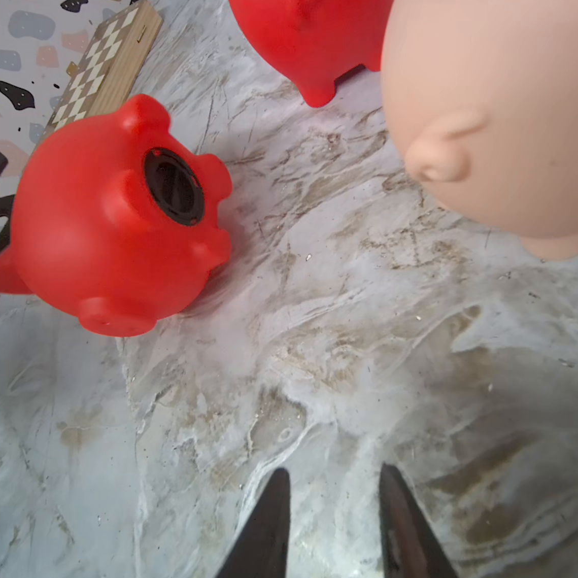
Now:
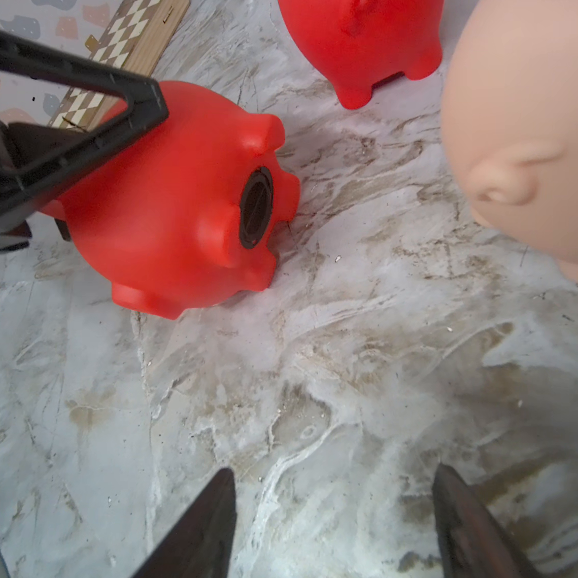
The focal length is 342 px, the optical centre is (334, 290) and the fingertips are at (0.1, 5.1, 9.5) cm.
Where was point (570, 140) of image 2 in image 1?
[493, 106]
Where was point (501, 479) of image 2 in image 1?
[474, 467]
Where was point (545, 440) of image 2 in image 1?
[516, 423]
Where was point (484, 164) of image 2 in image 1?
[417, 141]
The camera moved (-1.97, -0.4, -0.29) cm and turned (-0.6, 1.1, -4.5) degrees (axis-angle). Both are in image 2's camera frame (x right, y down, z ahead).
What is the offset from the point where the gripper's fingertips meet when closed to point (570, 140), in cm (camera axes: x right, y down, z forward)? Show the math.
Same point in image 1: (493, 106)
Lens distortion: small
With the camera's turn undone = (493, 106) rotated by (0.6, -1.1, 4.5) degrees = (500, 116)
Shift in x = 500 - 570 = -70 px
Pixels from centre = 500 - 334 = 166 px
Depth = (focal length * move right - pixels from centre * move ahead) / shift = (342 * (-1.97) - 166 * (-0.29)) / (-70) = (-673.74 - (-48.14)) / (-70) = -625.6 / (-70) = 8.9 cm
Right of the camera ~ 6.2 cm
Down from the camera ~ -3.7 cm
Offset = (right, down, depth) - fingertips = (6.2, -3.7, 8.9) - (0.1, 5.1, 9.5) = (6.1, -8.8, -0.6) cm
Is that point where the fingertips would close? no
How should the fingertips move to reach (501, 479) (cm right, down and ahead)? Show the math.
Same point in image 1: (474, 467)
Lens distortion: small
With the camera's turn undone = (474, 467) rotated by (0.6, -1.1, 4.5) degrees = (452, 471)
Shift in x = 452 - 501 = -49 px
Pixels from centre = 452 - 334 = 118 px
Depth = (focal length * move right - pixels from centre * move ahead) / shift = (342 * (-1.97) - 118 * (-0.29)) / (-49) = (-673.74 - (-34.22)) / (-49) = -639.52 / (-49) = 13.1 cm
Right of the camera ~ 6.4 cm
Down from the camera ~ 6.8 cm
Offset = (right, down, depth) - fingertips = (6.4, 6.8, 13.1) - (0.1, 5.1, 9.5) = (6.3, 1.7, 3.6) cm
Is that point where the fingertips would close? no
